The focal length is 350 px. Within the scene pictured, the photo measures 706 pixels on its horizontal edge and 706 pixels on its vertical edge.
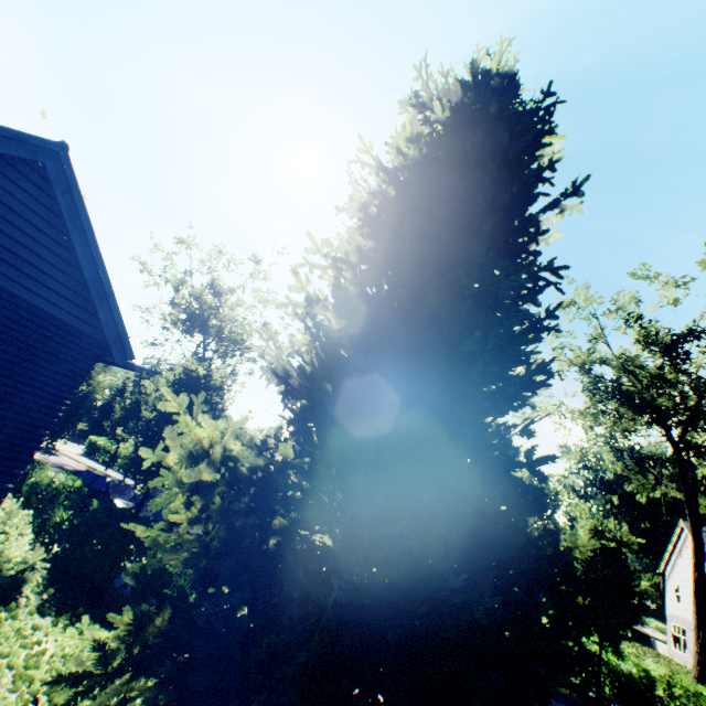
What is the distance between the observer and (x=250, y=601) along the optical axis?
3488 millimetres

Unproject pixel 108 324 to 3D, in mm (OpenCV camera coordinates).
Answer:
(-4480, -516, 6473)

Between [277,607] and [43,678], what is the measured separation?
3.01 m

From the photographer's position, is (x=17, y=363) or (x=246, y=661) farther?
(x=17, y=363)

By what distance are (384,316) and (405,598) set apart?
307 centimetres

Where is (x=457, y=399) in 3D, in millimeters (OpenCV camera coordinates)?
(1398, 629, 4734)

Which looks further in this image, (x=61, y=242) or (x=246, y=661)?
(x=61, y=242)

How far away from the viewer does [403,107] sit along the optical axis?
7.77 metres

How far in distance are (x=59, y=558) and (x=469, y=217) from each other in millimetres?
12444

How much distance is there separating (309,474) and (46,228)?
19.6 ft

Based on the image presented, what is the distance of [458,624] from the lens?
3.11 meters

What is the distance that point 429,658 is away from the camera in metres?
2.94

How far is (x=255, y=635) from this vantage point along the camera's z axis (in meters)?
3.48

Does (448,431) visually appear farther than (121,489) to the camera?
No

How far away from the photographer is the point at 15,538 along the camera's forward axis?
5852 millimetres

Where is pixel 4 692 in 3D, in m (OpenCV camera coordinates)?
(-3.58, 3.49, 3.63)

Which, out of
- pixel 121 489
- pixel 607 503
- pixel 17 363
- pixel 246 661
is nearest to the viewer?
pixel 246 661

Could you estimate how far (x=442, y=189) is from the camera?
20.0 feet

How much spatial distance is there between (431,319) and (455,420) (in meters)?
1.42

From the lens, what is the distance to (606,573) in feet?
12.4

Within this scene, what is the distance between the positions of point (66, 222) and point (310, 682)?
23.2 feet

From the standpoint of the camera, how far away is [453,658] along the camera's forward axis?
2.81 metres

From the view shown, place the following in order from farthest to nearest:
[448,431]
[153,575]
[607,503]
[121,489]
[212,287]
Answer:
[607,503]
[212,287]
[121,489]
[153,575]
[448,431]
